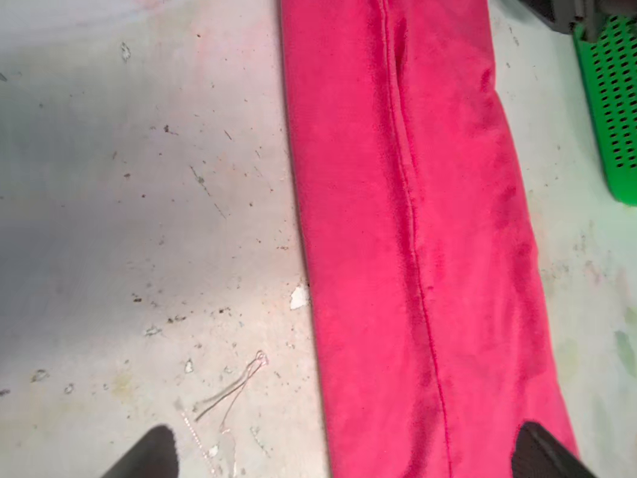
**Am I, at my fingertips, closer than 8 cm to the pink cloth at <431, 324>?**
no

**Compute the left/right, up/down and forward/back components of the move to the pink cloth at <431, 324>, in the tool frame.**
right 5.7 cm, down 8.4 cm and forward 13.0 cm

